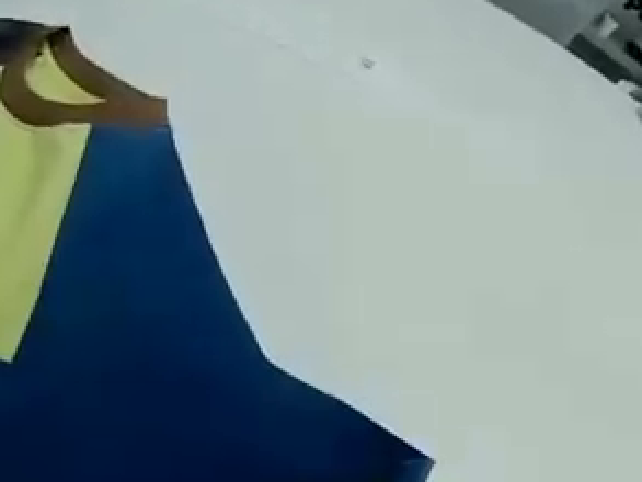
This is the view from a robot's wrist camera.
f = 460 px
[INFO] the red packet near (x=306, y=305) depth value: not in frame
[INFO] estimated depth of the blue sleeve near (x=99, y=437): 13.2 centimetres
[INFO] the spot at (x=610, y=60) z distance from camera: 157.3 centimetres
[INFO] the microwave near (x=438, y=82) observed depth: microwave not visible
